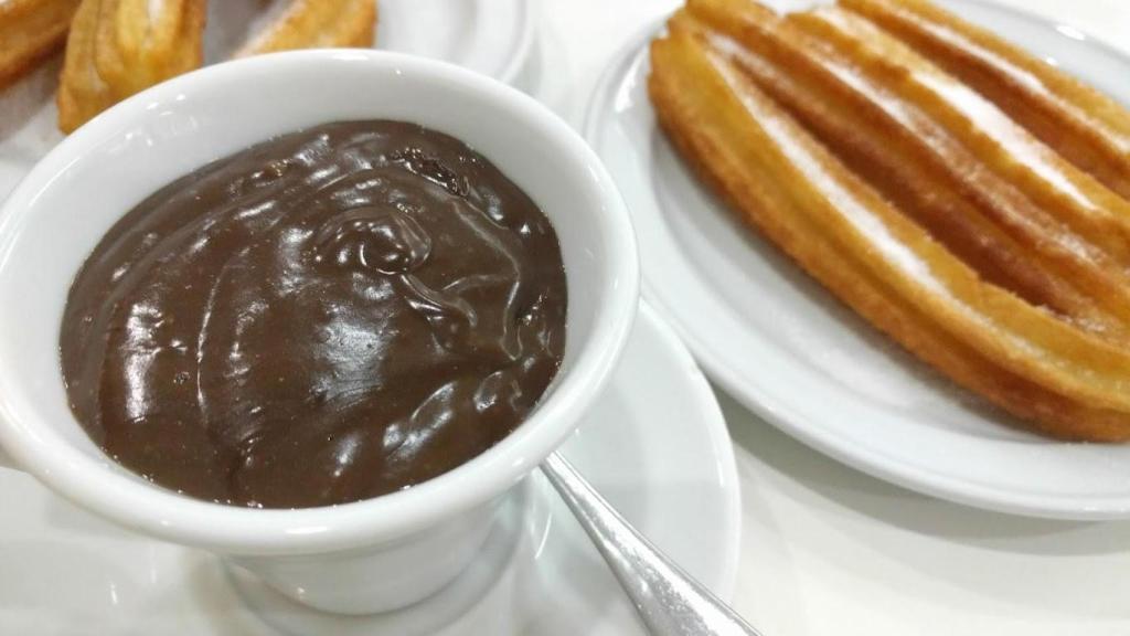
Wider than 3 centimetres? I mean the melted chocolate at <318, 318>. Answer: Yes.
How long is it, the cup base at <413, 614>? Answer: 4.9 centimetres.
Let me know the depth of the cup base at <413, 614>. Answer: 20.9 centimetres.
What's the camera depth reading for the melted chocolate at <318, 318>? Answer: 17.9 centimetres.
